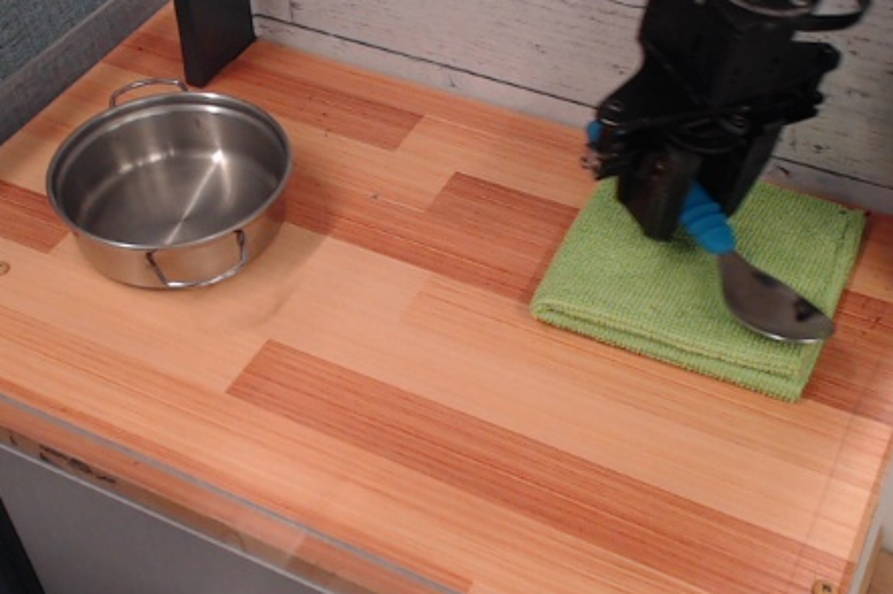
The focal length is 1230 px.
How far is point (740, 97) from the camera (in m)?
0.42
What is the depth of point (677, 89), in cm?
42.5
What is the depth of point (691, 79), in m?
0.42
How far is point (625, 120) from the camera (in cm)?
41.2
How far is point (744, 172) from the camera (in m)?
0.46
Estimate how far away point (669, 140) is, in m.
0.43
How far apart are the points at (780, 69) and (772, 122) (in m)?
0.02
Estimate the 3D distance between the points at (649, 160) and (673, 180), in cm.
1.1
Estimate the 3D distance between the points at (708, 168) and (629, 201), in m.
0.03
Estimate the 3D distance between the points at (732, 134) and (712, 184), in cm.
3.0
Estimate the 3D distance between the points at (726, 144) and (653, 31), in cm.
5.5
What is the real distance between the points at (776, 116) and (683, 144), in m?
0.04
